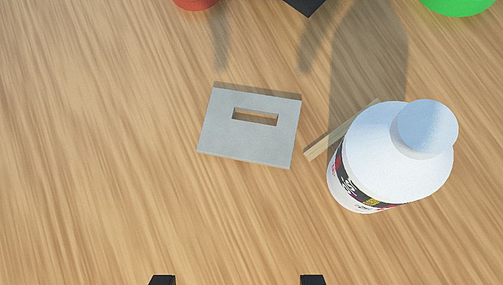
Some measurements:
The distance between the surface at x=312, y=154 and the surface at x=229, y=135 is 8 cm.
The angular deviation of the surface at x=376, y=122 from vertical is 35 degrees.
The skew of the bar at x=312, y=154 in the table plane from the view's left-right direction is 36 degrees.
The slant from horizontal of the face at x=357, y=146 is 55 degrees.
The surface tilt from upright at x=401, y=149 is 4 degrees.
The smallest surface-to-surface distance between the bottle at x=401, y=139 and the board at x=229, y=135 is 3 cm.
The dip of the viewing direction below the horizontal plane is 73 degrees.
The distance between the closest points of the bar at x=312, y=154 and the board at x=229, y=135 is 1 cm.
